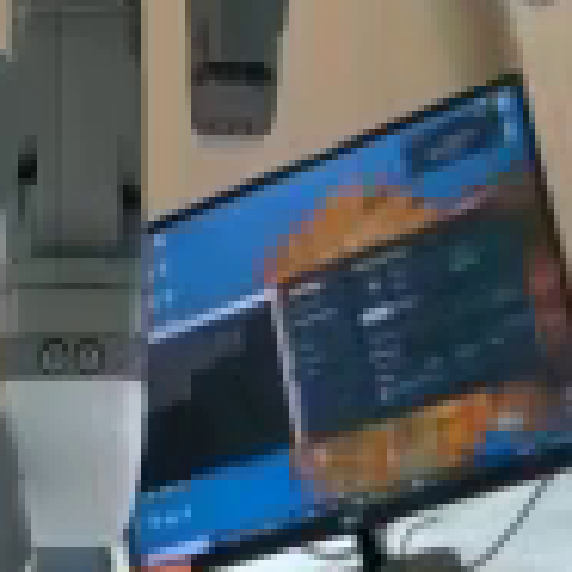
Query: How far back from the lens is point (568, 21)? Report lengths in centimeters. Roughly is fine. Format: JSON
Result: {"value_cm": 243}
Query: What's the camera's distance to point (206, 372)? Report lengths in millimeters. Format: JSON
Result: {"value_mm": 1002}
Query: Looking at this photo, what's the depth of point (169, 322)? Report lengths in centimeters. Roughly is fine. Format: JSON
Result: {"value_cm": 102}
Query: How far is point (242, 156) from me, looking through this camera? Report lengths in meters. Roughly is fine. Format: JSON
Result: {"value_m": 2.67}
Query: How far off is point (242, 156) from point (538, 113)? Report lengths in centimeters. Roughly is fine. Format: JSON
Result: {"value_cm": 87}
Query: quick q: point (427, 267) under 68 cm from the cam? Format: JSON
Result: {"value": false}
